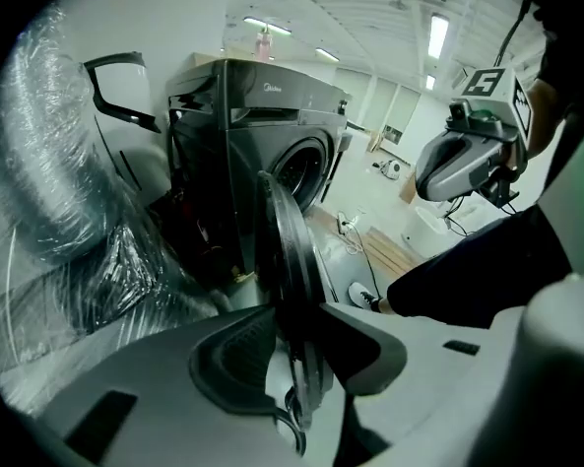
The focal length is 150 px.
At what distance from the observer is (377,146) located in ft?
13.773

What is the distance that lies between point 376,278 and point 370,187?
2.006 metres

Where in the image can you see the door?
(288, 250)

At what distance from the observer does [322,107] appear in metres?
0.370

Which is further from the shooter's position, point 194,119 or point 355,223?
point 355,223

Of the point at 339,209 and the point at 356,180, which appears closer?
the point at 339,209

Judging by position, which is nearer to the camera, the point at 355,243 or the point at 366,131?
the point at 355,243

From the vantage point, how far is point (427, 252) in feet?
4.721

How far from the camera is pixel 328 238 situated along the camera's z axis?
1059mm

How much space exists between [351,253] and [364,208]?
1191 mm

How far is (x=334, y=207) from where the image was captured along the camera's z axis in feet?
5.887

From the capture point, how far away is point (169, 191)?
19.42 inches

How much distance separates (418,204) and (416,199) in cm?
9.4

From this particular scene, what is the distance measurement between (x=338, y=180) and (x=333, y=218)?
1.350 metres

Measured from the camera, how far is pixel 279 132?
327 millimetres

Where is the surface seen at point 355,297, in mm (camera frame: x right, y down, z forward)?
(355, 360, 764)

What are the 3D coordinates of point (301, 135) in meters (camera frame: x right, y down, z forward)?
(0.029, -0.293, 0.394)

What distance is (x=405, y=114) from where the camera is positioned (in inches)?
137.89
